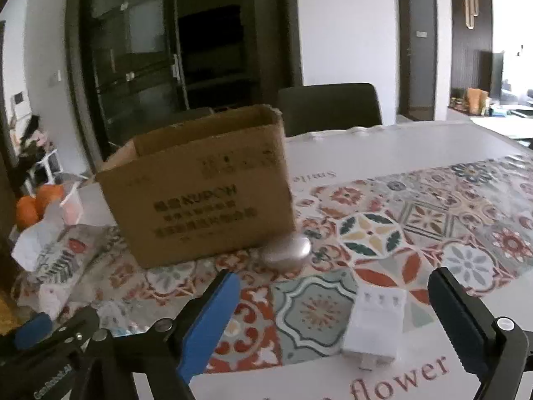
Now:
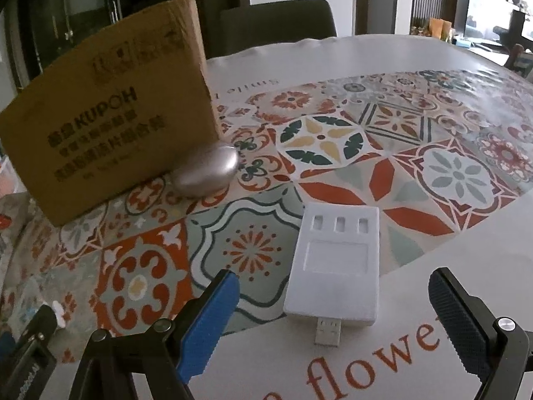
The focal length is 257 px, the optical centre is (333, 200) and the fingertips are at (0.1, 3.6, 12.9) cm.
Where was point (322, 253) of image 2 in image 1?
[368, 316]
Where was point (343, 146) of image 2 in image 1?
[386, 241]
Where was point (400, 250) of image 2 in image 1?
[417, 318]
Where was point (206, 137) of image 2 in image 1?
[285, 227]
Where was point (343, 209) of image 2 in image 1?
[383, 289]
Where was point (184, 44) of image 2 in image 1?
[276, 161]
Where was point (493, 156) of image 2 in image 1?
[500, 246]
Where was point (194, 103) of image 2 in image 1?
[280, 203]
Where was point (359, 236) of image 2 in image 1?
[392, 307]
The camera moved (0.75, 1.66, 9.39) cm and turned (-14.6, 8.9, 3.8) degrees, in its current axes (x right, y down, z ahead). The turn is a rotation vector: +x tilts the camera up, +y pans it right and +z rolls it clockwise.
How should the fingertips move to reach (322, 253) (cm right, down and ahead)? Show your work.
In image 1: (368, 316)
Lens distortion: too large to triangulate
Depth: about 14.2 cm
Right of the camera = (x - centre x) * depth / focal length = (322 - 333) * 14.2 / 257 = -0.6 cm
Down from the camera = (y - centre y) * depth / focal length = (253 - 200) * 14.2 / 257 = 2.9 cm
From the fingertips = (right, down, depth) - fingertips = (-0.6, 2.9, 14.2) - (0.1, 3.6, 12.9) = (-0.7, -0.7, 1.3) cm
Between the fingers? maybe
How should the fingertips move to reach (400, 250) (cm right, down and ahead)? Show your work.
In image 1: (417, 318)
Lens distortion: too large to triangulate
Depth: about 16.1 cm
Right of the camera: about 4.4 cm
Down from the camera: about 3.3 cm
From the fingertips = (right, down, depth) - fingertips = (4.4, 3.3, 16.1) - (0.1, 3.6, 12.9) = (4.3, -0.3, 3.2) cm
Between the fingers? no
